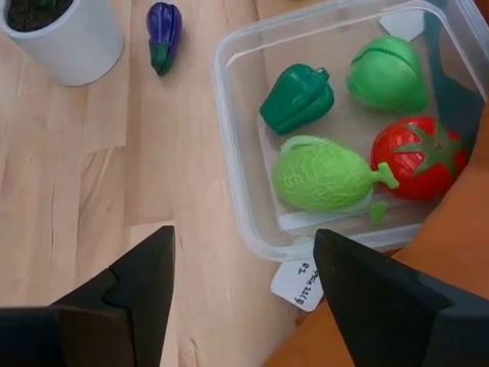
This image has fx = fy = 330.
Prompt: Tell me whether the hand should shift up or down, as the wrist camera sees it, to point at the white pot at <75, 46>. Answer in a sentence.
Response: The answer is up.

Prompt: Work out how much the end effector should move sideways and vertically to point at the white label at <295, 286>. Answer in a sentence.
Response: 0.049m to the right and 0.089m down should do it.

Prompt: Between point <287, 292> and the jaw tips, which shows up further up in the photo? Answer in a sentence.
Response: The jaw tips are further up in the photo.

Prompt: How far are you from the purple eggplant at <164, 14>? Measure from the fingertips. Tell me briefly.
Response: 0.284m from the fingertips.

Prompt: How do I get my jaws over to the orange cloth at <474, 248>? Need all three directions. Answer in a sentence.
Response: The orange cloth at <474, 248> is 0.114m to the right, 0.026m down and 0.039m forward.

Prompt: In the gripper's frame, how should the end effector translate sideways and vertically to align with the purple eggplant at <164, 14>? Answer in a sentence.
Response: The in-plane displacement from the gripper axis to the purple eggplant at <164, 14> amounts to 0.055m to the left and 0.100m up.

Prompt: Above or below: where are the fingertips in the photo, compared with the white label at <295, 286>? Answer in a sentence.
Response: The fingertips appear above the white label at <295, 286> in the photo.

